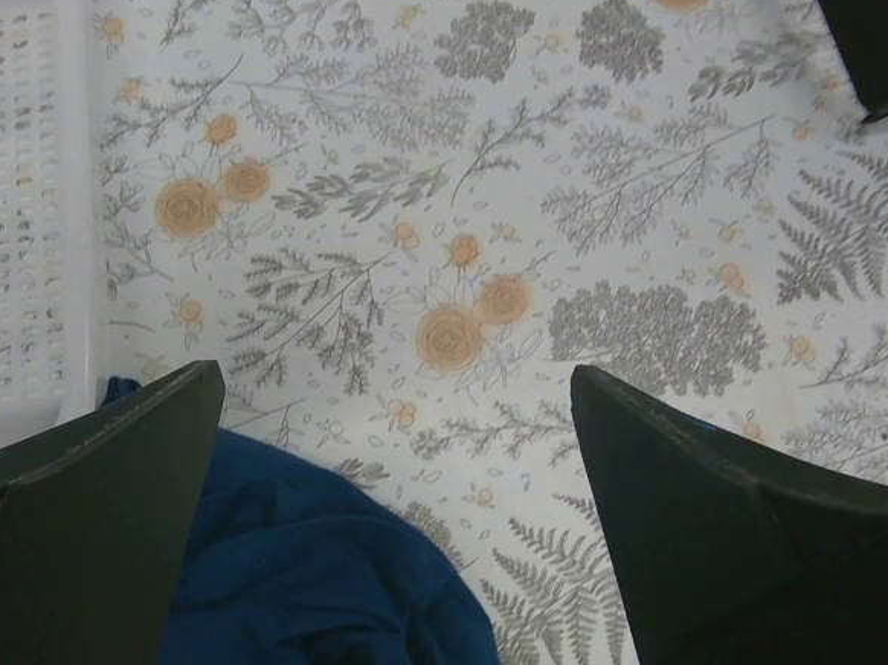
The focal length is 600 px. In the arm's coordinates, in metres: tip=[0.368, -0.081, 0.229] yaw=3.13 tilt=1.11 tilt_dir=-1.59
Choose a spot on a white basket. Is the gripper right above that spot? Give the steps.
White basket: pixel (9, 299)
Spot straight below the gripper: (388, 415)
Error right in the image ~ -0.230 m
Error up in the image ~ 0.065 m
Image right, in the arm's axes = (cos(yaw), sin(yaw)) = (cos(3.13), sin(3.13)) = (-1.000, 0.012)
Image up, in the arm's axes = (-sin(yaw), cos(yaw)) = (-0.012, -1.000)
Move = error right * image right + error up * image up = -0.230 * (-1.000, 0.012) + 0.065 * (-0.012, -1.000) = (0.229, -0.068) m
Target = tip + move = (0.368, -0.081) + (0.229, -0.068) = (0.597, -0.149) m
Distance to move = sqrt(0.229**2 + (-0.068)**2) = 0.239 m
Lined up (within 0.02 m)? 0.239 >= 0.02, so no
